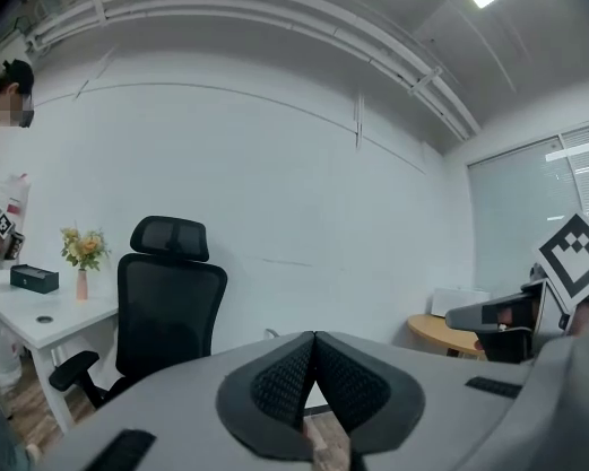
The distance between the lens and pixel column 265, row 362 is 0.07 m.
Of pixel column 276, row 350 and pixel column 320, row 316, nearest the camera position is pixel column 276, row 350.
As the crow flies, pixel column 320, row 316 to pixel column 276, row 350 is 0.90 m.
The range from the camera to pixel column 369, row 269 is 1.01 m.
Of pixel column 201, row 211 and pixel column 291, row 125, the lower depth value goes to pixel column 201, row 211.
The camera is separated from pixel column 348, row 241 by 0.99 m.
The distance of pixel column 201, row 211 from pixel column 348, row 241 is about 0.81 m.
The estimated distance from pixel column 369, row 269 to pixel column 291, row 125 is 1.04 m.
